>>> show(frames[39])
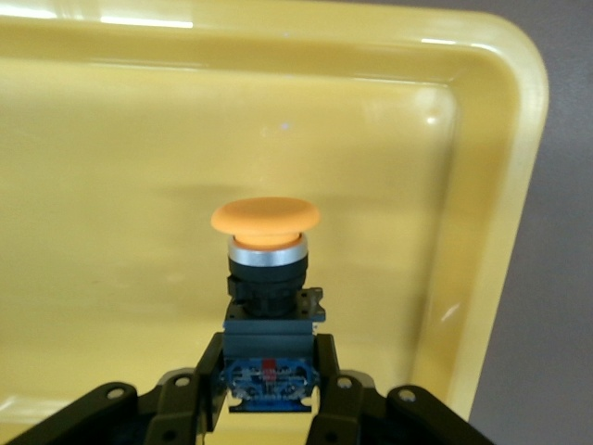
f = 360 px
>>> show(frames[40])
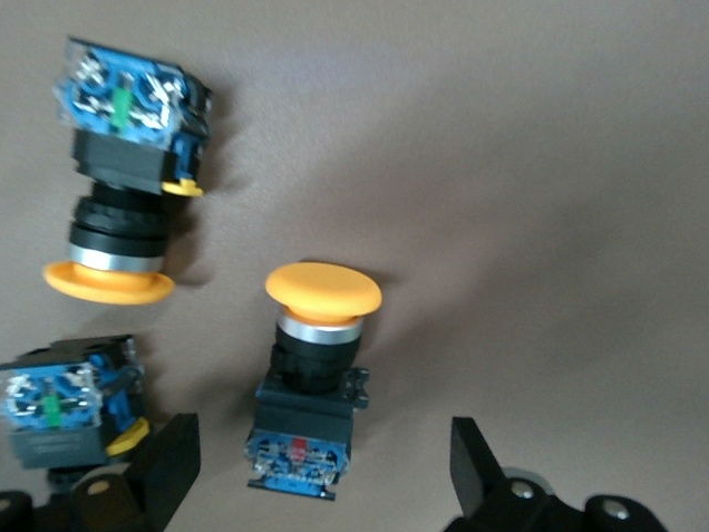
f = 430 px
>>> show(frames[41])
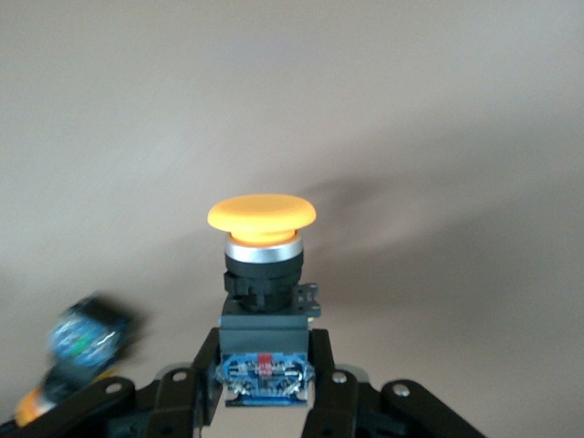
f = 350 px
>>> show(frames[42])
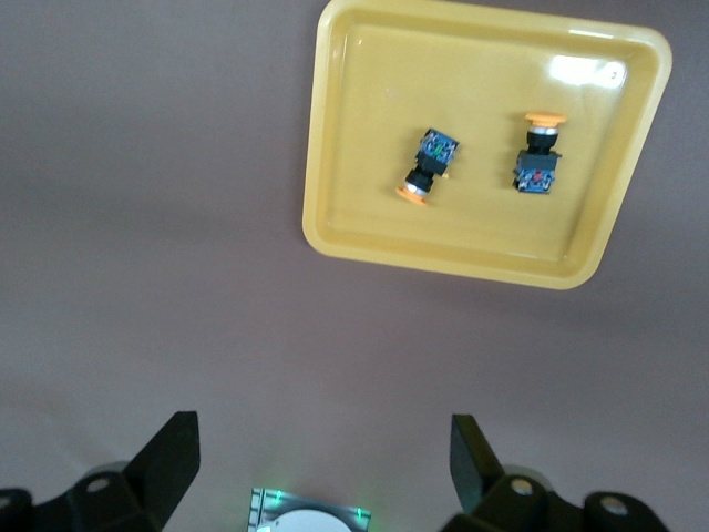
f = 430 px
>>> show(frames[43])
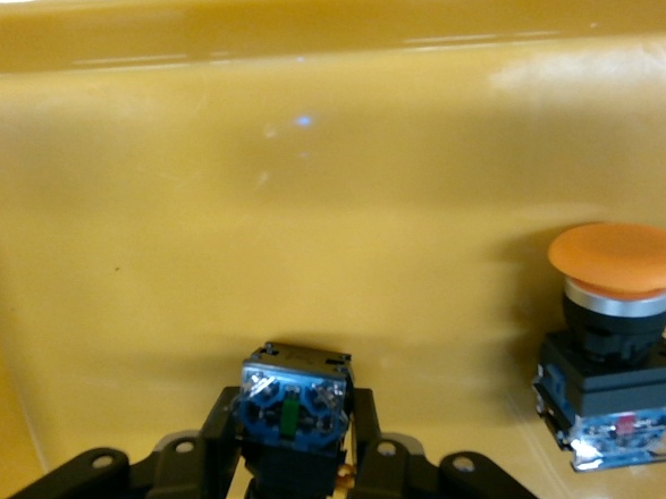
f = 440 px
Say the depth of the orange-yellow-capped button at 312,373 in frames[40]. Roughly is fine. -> 14cm
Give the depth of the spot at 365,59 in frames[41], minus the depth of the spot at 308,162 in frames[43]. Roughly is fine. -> 5cm
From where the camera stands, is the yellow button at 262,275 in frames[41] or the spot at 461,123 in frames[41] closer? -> The yellow button at 262,275 in frames[41]
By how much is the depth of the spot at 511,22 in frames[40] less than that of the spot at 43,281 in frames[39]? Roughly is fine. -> 5cm
